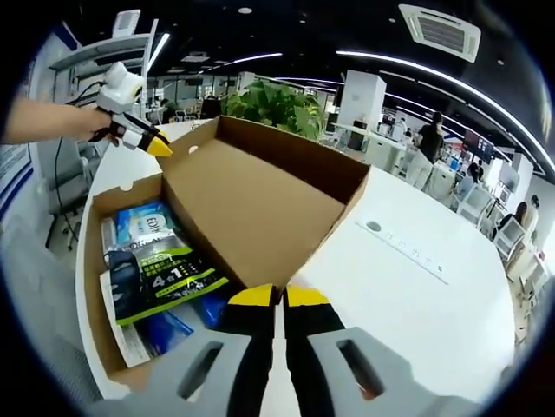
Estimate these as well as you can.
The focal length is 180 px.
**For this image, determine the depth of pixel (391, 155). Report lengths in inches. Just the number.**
100.3

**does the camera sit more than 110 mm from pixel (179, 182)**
yes

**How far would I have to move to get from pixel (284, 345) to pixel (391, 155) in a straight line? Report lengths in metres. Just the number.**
3.186

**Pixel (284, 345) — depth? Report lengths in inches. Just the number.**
6.6

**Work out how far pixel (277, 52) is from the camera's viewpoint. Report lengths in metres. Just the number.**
4.019

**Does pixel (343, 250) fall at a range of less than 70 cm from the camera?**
yes

